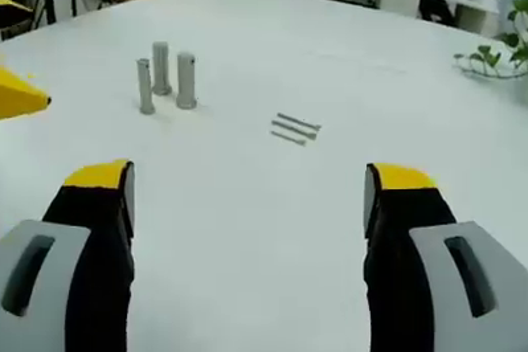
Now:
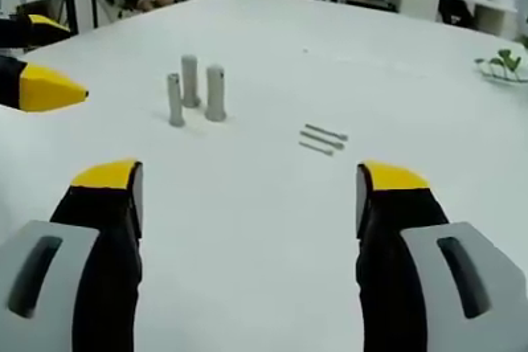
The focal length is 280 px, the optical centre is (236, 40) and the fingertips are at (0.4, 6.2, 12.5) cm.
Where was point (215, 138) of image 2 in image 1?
[186, 126]
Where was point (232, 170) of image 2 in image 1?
[202, 158]
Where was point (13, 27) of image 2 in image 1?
out of view
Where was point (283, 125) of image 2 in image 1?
[256, 114]
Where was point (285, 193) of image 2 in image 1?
[256, 183]
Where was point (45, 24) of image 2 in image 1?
[9, 5]
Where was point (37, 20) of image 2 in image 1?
[2, 2]
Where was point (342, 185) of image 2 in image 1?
[316, 177]
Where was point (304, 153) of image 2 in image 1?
[277, 142]
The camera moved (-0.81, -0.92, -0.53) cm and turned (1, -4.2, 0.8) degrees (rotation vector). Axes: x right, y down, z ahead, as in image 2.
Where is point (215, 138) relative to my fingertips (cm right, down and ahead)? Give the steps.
Match in image 1: (186, 126)
Lens distortion: small
With the camera's turn undone = (186, 126) rotated by (-1, 4.2, -0.8) degrees = (208, 131)
Disparity in x = 208 - 215 = -7 px, too small to triangulate
Depth by eye ≈ 29.1 cm
Right of the camera ≈ -2.3 cm
Down from the camera ≈ 10.7 cm
From the fingertips = (right, down, depth) - fingertips = (-2.3, 10.7, 29.1) - (0.4, 6.2, 12.5) = (-2.7, 4.5, 16.6) cm
Between the fingers? no
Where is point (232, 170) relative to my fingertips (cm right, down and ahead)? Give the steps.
Match in image 1: (202, 158)
Lens distortion: small
With the camera's turn undone = (202, 158) rotated by (-1, 4.2, -0.8) degrees = (224, 163)
Disparity in x = 224 - 232 = -8 px, too small to triangulate
Depth by eye ≈ 24.7 cm
Right of the camera ≈ -0.4 cm
Down from the camera ≈ 12.4 cm
From the fingertips = (right, down, depth) - fingertips = (-0.4, 12.4, 24.7) - (0.4, 6.2, 12.5) = (-0.8, 6.2, 12.2) cm
Between the fingers? no
